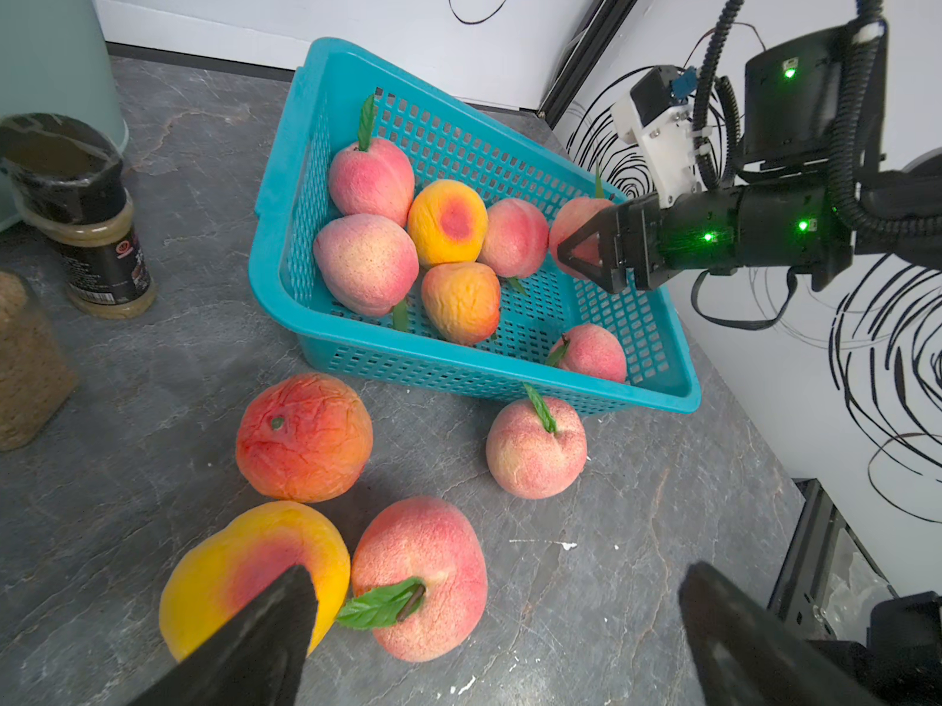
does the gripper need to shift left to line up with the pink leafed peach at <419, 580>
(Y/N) Y
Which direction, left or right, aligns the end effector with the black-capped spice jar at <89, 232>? To bring the tool in line with the black-capped spice jar at <89, 232>, nudge it left.
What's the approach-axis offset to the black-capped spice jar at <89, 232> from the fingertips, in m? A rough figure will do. The approach-axis offset between the TCP and the black-capped spice jar at <89, 232> is 0.13 meters.
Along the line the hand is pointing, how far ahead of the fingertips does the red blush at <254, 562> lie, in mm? Moving straight along its axis, the tool tip reaches the level of the red blush at <254, 562> after 55 millimeters.
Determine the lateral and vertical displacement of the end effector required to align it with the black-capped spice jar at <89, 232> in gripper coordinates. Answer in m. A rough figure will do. The alignment correction needed for the black-capped spice jar at <89, 232> in the gripper's own frame is 0.20 meters to the left and 0.05 meters up.
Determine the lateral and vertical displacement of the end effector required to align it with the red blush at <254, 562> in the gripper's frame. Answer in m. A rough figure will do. To center the red blush at <254, 562> on the tool axis, the gripper moves 0.11 meters to the left and 0.07 meters down.
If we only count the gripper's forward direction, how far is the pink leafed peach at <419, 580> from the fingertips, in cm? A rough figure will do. Projected onto the approach axis, the distance from the fingertips to the pink leafed peach at <419, 580> comes to 8 centimeters.
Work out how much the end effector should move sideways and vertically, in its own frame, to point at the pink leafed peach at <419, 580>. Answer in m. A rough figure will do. In the end effector's frame, pointing the fingers straight at the pink leafed peach at <419, 580> calls for a shift of 0.04 meters to the left and 0.11 meters down.
